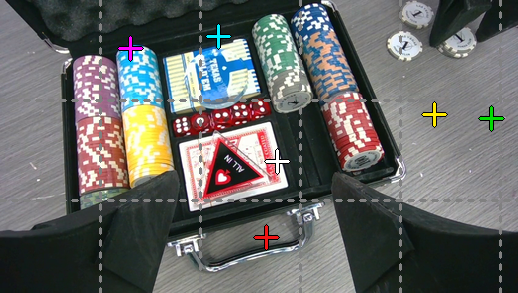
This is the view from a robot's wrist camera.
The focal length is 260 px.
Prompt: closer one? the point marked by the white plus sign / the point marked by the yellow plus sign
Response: point marked by the white plus sign

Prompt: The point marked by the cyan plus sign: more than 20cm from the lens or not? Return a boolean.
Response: True

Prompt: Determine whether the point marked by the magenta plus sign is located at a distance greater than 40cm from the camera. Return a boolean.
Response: False

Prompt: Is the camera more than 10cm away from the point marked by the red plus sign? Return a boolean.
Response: True

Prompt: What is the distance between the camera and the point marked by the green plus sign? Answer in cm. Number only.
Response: 28.0

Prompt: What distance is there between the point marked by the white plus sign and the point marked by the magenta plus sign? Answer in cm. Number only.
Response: 18.1

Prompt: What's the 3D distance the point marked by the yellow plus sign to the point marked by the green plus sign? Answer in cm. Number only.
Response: 6.0

